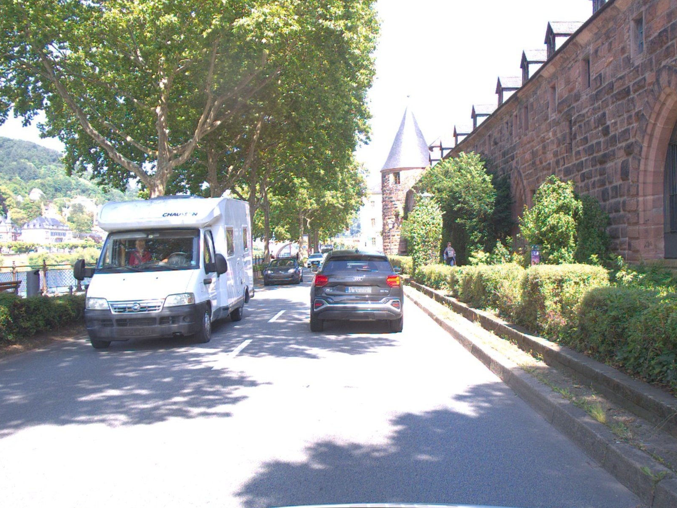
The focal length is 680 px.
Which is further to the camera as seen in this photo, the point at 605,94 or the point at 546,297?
the point at 605,94

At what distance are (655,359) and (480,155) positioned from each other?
1546 inches

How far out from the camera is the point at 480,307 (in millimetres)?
14092

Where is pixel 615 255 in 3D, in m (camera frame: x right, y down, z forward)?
(7.94, 0.06, 19.25)

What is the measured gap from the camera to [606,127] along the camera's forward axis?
75.4ft

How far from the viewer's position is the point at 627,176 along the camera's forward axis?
21.3 meters

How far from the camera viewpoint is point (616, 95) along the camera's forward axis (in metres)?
22.1

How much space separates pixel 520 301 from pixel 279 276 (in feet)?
76.3

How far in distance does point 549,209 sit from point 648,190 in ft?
10.2

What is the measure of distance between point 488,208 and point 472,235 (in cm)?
177

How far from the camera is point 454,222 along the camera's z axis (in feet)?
124

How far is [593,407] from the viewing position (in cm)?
581

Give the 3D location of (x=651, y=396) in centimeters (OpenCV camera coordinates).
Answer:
(249, 109, 535)

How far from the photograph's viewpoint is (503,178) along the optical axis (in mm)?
36160

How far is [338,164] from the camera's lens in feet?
196

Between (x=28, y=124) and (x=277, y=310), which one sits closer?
(x=277, y=310)

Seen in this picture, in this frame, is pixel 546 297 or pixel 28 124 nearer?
pixel 546 297

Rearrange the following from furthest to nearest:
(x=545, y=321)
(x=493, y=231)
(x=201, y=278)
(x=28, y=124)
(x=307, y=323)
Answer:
(x=493, y=231) > (x=28, y=124) > (x=307, y=323) > (x=201, y=278) > (x=545, y=321)

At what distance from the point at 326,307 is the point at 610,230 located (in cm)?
1443

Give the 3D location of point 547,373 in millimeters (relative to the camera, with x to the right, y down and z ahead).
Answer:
(2340, 1273, 7553)

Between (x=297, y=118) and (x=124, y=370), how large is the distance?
36.2 m

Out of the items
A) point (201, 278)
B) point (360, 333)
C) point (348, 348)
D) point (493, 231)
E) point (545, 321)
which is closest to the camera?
point (545, 321)

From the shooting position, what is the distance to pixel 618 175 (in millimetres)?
22084
